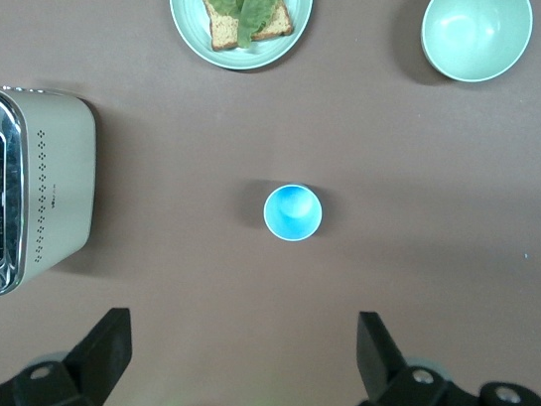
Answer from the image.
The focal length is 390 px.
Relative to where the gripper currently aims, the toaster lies 0.27 metres to the left and 0.09 metres up.
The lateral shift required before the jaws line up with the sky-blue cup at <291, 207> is 0.04 metres to the right.
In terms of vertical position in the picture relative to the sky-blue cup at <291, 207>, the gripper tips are further down.
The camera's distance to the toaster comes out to 0.43 metres.
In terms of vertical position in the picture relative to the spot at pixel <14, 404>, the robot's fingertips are further up.
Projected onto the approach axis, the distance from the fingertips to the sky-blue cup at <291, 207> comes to 0.43 metres.
